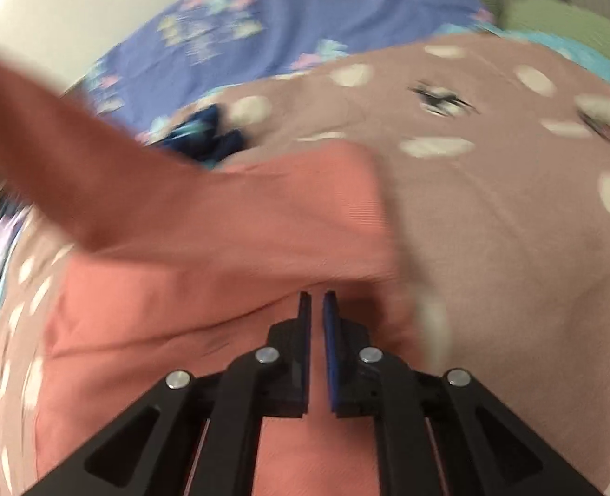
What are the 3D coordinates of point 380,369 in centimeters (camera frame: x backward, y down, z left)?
(-7.5, 3.5, -2.1)

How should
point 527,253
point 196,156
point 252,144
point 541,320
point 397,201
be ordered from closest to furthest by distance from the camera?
point 541,320
point 527,253
point 397,201
point 196,156
point 252,144

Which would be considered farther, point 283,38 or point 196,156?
point 283,38

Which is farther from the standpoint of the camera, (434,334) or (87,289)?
(87,289)

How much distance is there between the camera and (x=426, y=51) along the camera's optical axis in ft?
1.386

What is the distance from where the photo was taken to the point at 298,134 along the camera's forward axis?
41.9 cm

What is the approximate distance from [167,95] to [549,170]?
1.006 meters

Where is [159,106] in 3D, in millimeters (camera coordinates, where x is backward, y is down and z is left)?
(-788, -468, 502)

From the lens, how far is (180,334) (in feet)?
0.591

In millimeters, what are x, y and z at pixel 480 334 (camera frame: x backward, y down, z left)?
(-109, 41, -80)

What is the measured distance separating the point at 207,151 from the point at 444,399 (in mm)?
409

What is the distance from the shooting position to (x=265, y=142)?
0.433 metres

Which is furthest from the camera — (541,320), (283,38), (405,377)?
(283,38)

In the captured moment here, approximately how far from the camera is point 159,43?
70.0 centimetres

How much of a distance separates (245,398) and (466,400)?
58 millimetres

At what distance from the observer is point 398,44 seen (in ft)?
2.056

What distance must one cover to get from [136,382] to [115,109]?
1.062 m

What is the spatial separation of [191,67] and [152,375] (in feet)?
3.009

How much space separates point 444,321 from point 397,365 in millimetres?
58

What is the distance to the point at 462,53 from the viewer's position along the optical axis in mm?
379

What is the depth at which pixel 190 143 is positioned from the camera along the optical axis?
1.157 ft

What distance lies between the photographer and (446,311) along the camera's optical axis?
0.401 feet

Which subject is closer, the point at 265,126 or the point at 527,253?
the point at 527,253
